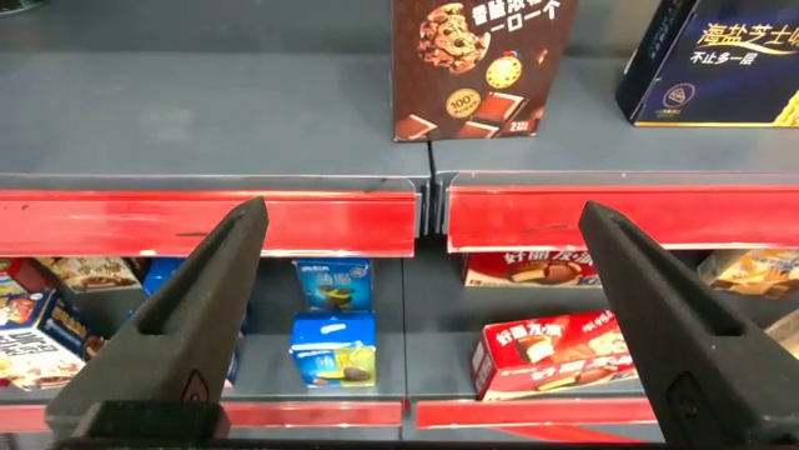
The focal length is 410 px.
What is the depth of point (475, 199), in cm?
24.1
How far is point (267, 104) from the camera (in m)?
0.285
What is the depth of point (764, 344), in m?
0.074
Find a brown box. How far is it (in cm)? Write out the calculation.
Position in the image: (478, 48)
Opposite edges: (392, 70), (556, 70)
Span in the image = 556 − 392 = 164 px
Actual span ≈ 9.6 cm
Depth = focal length × actual span ÷ span in the image = 410 × 9.6 ÷ 164 = 24.0 cm
